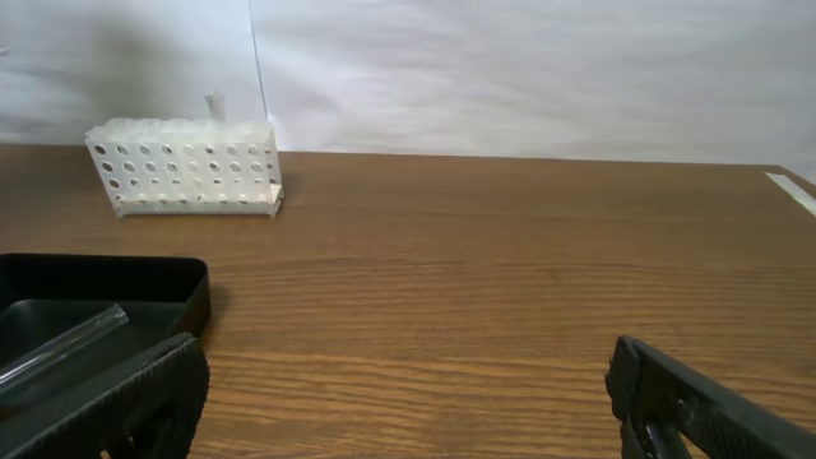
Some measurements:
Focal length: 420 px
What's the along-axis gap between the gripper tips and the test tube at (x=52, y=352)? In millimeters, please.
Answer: approx. 111 millimeters
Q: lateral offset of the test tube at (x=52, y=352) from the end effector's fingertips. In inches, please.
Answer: left 10.2 inches
